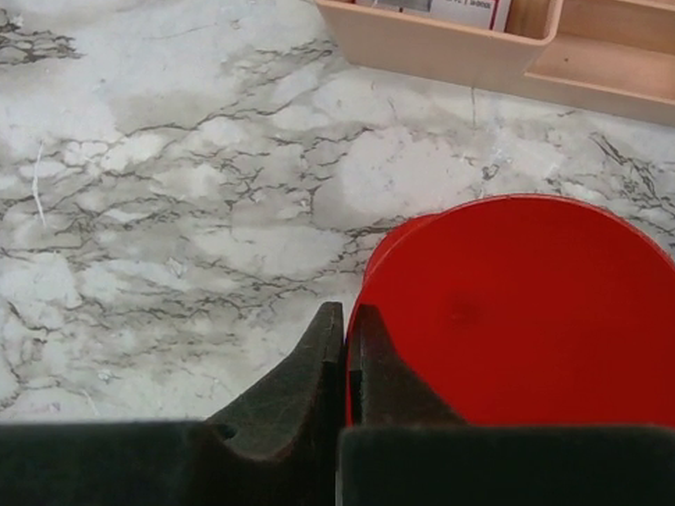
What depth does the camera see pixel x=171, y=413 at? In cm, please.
It's roughly 31.7 cm from the lens.
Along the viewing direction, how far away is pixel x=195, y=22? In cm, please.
Close to 30.0 cm.
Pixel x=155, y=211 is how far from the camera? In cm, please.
Roughly 31.0 cm.
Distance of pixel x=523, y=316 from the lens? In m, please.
Roughly 0.153 m.
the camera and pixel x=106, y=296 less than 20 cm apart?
no
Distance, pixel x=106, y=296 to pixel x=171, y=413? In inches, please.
2.7 in or so.
